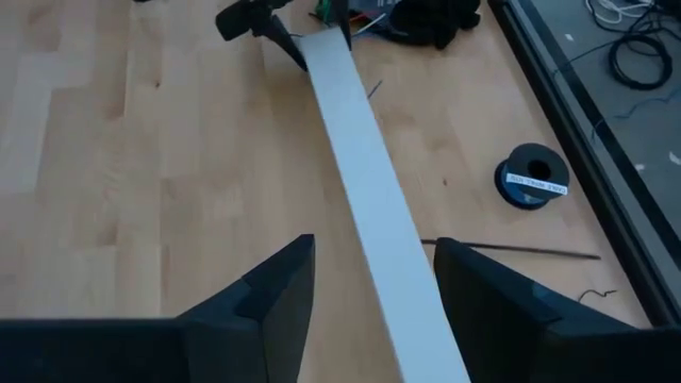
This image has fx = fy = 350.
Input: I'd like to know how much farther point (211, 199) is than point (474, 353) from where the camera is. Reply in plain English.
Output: Point (211, 199) is 31.5 centimetres farther back.
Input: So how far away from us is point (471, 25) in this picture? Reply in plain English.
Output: 54.6 centimetres or so.
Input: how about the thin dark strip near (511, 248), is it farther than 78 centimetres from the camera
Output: No.
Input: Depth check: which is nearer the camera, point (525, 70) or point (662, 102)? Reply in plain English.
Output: Looks like point (525, 70).
